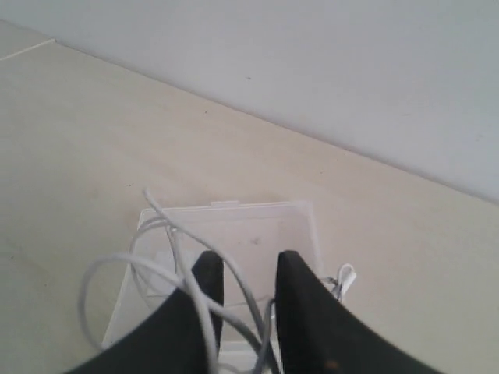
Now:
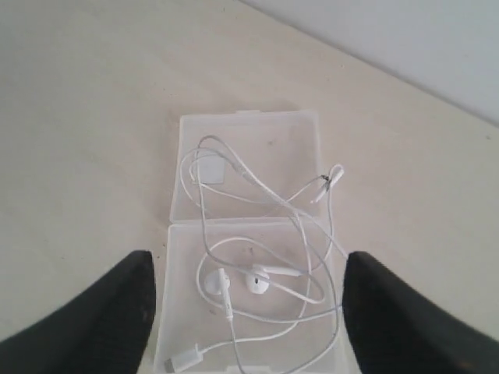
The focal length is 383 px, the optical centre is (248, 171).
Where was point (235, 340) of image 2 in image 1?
out of view
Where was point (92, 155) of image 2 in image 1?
[19, 262]
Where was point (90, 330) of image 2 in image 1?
on the gripper
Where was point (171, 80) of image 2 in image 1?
[136, 173]
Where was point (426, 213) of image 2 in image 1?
[478, 332]
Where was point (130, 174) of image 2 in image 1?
[64, 287]
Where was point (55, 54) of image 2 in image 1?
[8, 151]
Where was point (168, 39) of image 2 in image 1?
[139, 134]
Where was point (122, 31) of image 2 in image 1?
[90, 128]
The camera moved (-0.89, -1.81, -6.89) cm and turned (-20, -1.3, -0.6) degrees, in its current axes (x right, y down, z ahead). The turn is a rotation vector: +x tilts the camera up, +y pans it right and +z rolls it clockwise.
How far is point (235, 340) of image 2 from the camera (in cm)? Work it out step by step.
In image 1: out of view, so can't triangulate
Estimated depth: about 24.1 cm
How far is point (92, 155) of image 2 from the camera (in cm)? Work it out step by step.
In image 1: (19, 262)
Lens distortion: small
Corrected for the turn = (19, 262) rotated by (20, 1.3, 0.6) degrees = (35, 124)
Shift in x = 35 - 92 = -57 px
Pixels from centre = 35 - 248 = -213 px
Depth = (focal length * move right - pixels from centre * move ahead) / shift = (383 * (-0.89) - (-213) * (-6.89)) / (-57) = (-340.87 - 1467.57) / (-57) = -1808.44 / (-57) = 31.7 cm
